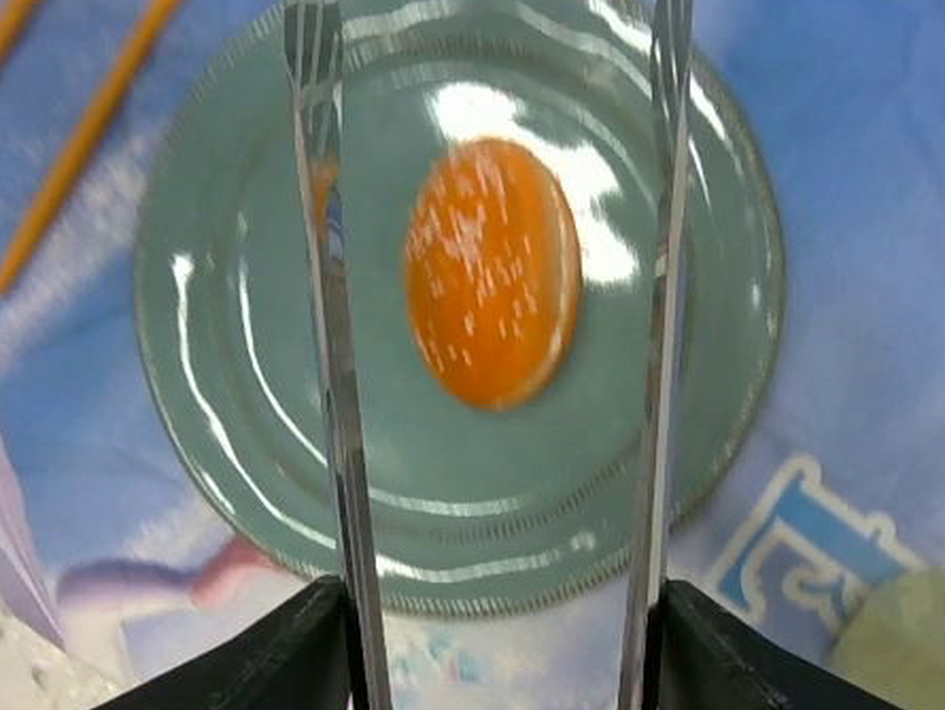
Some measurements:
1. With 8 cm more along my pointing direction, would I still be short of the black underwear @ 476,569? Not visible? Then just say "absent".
absent
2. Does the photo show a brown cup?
No
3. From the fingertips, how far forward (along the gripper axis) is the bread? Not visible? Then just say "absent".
12.3 cm.
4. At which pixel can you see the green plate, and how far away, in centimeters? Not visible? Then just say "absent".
234,332, 30.1 cm
